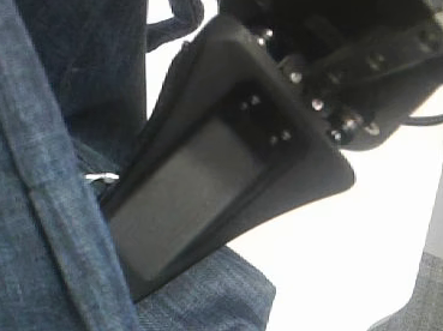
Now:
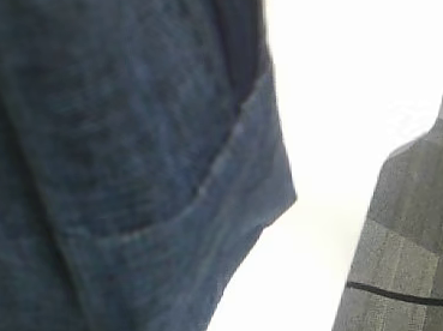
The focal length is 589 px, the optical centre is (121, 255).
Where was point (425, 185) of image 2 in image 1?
[441, 326]
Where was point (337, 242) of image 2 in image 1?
out of view
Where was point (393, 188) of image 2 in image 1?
[408, 329]
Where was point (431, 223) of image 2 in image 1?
out of view
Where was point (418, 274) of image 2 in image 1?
out of view
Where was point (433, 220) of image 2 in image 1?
out of view
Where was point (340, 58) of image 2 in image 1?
[322, 241]
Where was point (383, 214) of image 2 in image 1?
out of view
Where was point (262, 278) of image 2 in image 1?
out of view
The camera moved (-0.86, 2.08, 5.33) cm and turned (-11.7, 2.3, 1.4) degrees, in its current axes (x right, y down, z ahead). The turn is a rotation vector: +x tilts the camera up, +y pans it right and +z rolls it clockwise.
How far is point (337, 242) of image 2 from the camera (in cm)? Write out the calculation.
Same point in image 1: out of view, so can't triangulate
Depth ≈ 30.3 cm
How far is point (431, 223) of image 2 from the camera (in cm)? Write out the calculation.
Same point in image 1: out of view, so can't triangulate
Depth ≈ 127.8 cm
